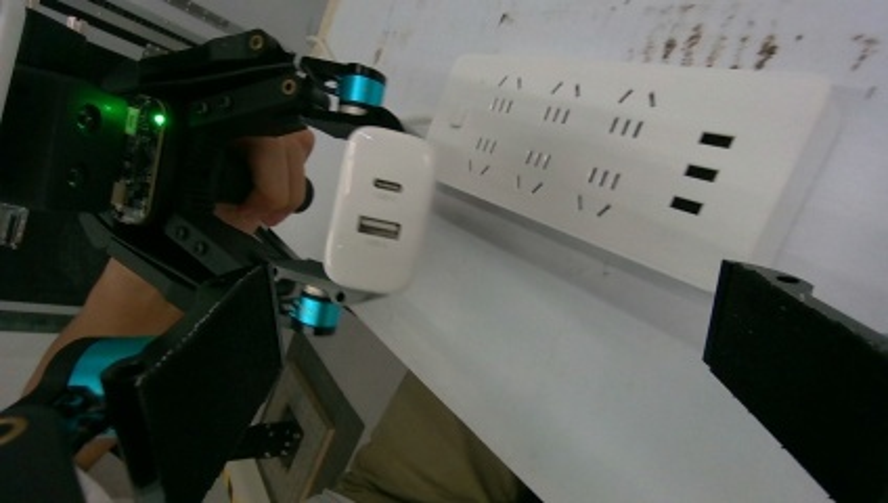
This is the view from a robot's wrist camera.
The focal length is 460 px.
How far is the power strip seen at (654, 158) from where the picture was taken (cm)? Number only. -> 19.8
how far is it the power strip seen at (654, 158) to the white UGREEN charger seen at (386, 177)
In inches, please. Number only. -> 5.1
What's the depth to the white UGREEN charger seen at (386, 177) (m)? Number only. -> 0.129
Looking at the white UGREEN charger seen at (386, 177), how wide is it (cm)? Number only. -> 2.6
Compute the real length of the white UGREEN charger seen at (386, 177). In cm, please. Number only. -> 4.6
